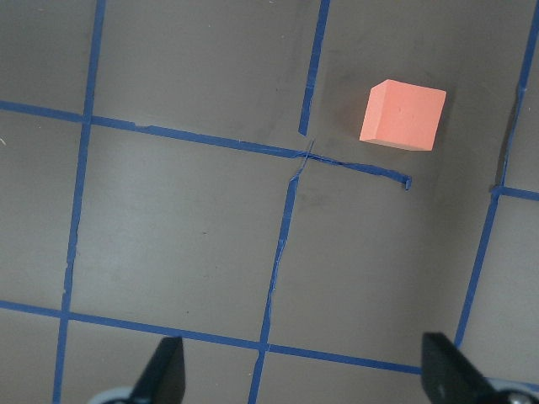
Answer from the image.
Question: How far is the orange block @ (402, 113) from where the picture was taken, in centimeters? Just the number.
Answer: 38.7

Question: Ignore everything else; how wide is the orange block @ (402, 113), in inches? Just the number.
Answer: 3.1

